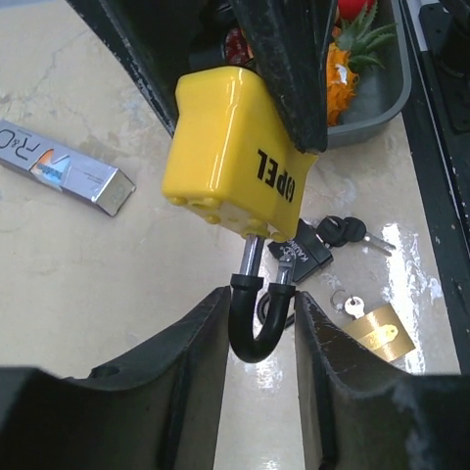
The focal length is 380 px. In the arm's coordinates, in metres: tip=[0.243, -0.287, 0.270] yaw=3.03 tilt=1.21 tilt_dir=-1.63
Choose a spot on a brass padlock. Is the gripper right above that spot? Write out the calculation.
Brass padlock: pixel (378, 330)
Spot straight below the gripper: (262, 301)
Offset right in the image ≈ 0.067 m
Offset up in the image ≈ 0.019 m (measured in the arm's xy plane; from this camera angle, the point appears below the landing spot)
Image right, in the arm's axes = (cos(yaw), sin(yaw)) = (cos(3.03), sin(3.03)) = (-0.994, 0.111)
Image up, in the arm's axes = (-sin(yaw), cos(yaw)) = (-0.111, -0.994)
Move = offset right × image right + offset up × image up = 0.067 × (-0.994, 0.111) + 0.019 × (-0.111, -0.994) = (-0.069, -0.011) m
Goal = tip + move = (0.243, -0.287) + (-0.069, -0.011) = (0.174, -0.298) m
Distance to move = √((-0.069)² + (-0.011)²) = 0.070 m
Lined up (within 0.02 m)? 0.070 ≥ 0.02, so no
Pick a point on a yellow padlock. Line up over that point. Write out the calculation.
Yellow padlock: pixel (236, 171)
Spot straight below the gripper: (262, 301)
Offset right in the image ≈ 0.005 m (measured in the arm's xy plane; from this camera angle, the point appears left of the landing spot)
Offset up in the image ≈ 0.021 m
Image right, in the arm's axes = (cos(yaw), sin(yaw)) = (cos(3.03), sin(3.03)) = (-0.994, 0.111)
Image up, in the arm's axes = (-sin(yaw), cos(yaw)) = (-0.111, -0.994)
Move = offset right × image right + offset up × image up = 0.005 × (-0.994, 0.111) + 0.021 × (-0.111, -0.994) = (-0.007, -0.020) m
Goal = tip + move = (0.243, -0.287) + (-0.007, -0.020) = (0.236, -0.307) m
Distance to move = √((-0.007)² + (-0.020)²) = 0.021 m
Lined up already (within 0.02 m)? 0.021 ≥ 0.02, so no
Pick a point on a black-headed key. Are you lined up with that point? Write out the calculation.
Black-headed key: pixel (356, 232)
Spot straight below the gripper: (262, 301)
Offset right in the image ≈ 0.054 m
Offset up in the image ≈ 0.122 m
Image right, in the arm's axes = (cos(yaw), sin(yaw)) = (cos(3.03), sin(3.03)) = (-0.994, 0.111)
Image up, in the arm's axes = (-sin(yaw), cos(yaw)) = (-0.111, -0.994)
Move = offset right × image right + offset up × image up = 0.054 × (-0.994, 0.111) + 0.122 × (-0.111, -0.994) = (-0.067, -0.115) m
Goal = tip + move = (0.243, -0.287) + (-0.067, -0.115) = (0.176, -0.402) m
Distance to move = √((-0.067)² + (-0.115)²) = 0.133 m
Lined up (within 0.02 m)? 0.133 ≥ 0.02, so no
